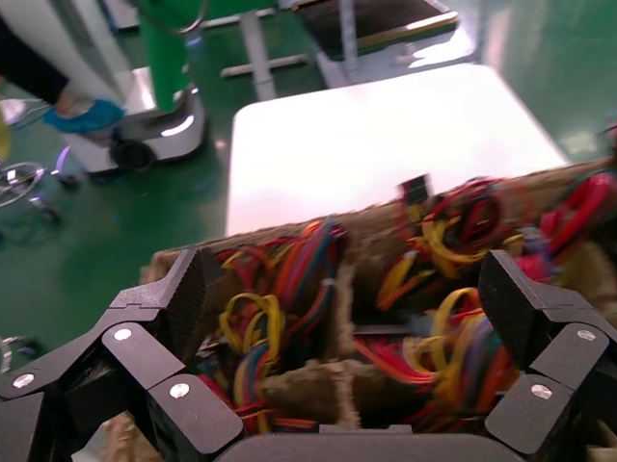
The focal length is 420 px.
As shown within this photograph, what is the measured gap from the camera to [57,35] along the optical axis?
1.54 metres

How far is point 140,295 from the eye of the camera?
0.12 m

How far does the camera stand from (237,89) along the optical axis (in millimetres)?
2546

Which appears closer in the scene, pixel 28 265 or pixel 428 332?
pixel 428 332

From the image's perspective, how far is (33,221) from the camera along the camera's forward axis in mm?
1990

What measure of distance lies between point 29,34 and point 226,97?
110.2 centimetres

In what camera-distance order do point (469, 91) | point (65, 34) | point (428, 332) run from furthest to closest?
point (65, 34) > point (469, 91) > point (428, 332)

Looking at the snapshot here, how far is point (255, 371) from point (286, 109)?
2.648 ft

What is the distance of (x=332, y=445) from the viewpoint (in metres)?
0.06

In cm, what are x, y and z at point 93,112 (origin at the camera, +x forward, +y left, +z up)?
(178.3, 91.0, 50.3)

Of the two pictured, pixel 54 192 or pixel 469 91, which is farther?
pixel 54 192

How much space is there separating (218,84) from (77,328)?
1692 mm

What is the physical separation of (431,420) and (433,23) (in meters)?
1.64

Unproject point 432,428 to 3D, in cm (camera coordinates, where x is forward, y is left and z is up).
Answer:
(24.0, -7.2, -11.5)

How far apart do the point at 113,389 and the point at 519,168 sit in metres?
0.77

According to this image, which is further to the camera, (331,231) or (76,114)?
(76,114)

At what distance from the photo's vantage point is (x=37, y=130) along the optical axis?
8.358 ft

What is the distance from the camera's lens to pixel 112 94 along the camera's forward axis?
1771 millimetres

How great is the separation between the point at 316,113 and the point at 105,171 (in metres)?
1.52

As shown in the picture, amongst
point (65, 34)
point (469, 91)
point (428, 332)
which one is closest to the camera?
point (428, 332)

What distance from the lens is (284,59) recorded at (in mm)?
2482

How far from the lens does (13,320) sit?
161.6cm

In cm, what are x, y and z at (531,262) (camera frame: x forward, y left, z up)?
(22.8, -12.2, -1.7)
